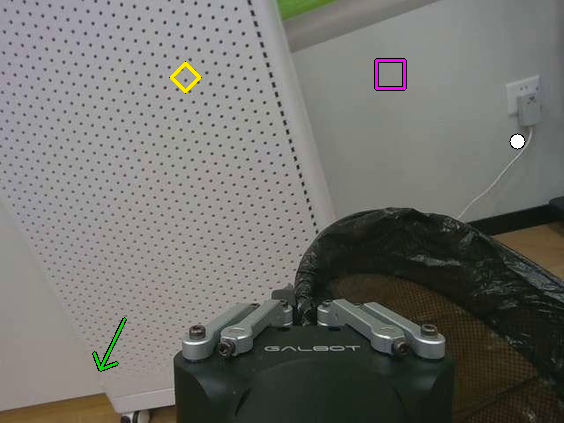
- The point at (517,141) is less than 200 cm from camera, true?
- yes
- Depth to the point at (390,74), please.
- ~95.8 cm
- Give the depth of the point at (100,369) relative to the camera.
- ~70.7 cm
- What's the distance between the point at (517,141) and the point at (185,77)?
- ~94.1 cm
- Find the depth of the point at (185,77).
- ~50.1 cm
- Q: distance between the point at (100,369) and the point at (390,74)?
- ~101.1 cm
